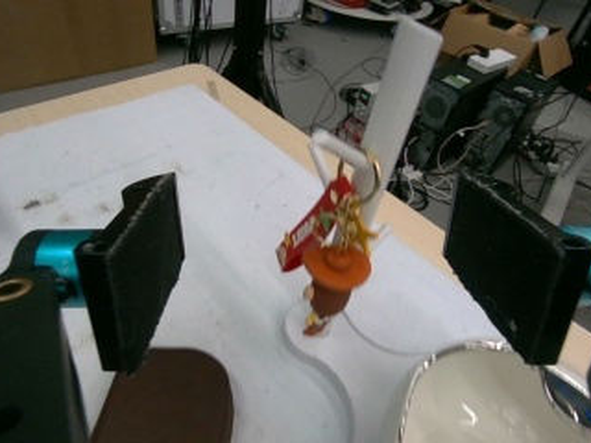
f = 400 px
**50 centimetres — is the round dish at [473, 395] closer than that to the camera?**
Yes

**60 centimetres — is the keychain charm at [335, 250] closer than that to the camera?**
Yes

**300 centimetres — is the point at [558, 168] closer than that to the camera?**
Yes

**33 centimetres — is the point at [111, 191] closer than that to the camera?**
No

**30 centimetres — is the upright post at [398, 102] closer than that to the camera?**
Yes

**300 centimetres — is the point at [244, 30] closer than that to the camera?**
Yes

